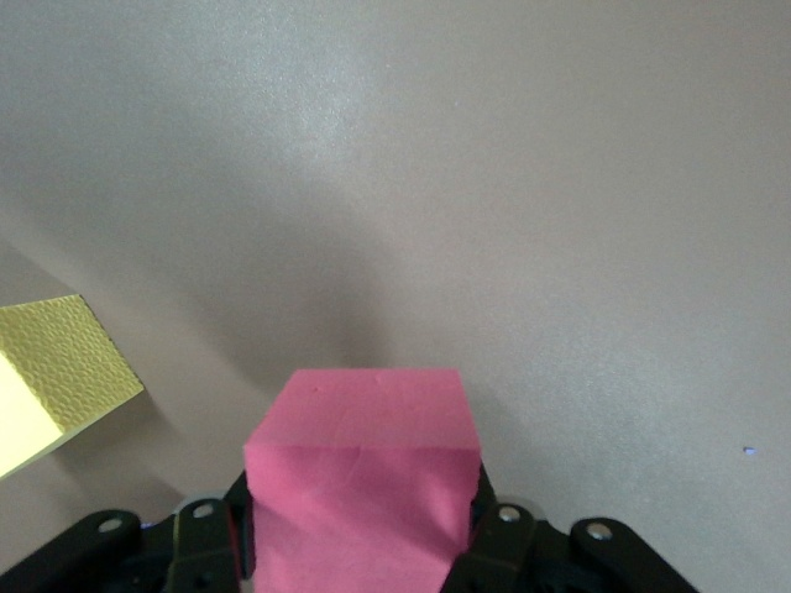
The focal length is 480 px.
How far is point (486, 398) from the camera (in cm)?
24.8
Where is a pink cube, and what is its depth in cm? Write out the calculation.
Location: (363, 456)
Endpoints: (249, 481), (476, 481)
Size in the image = 476 − 249 = 227 px
Physical size ≈ 5.6 cm
Distance from the camera = focal length × physical size / size in the image = 480 × 5.6 / 227 = 11.8 cm
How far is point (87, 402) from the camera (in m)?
0.21
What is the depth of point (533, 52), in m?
0.22
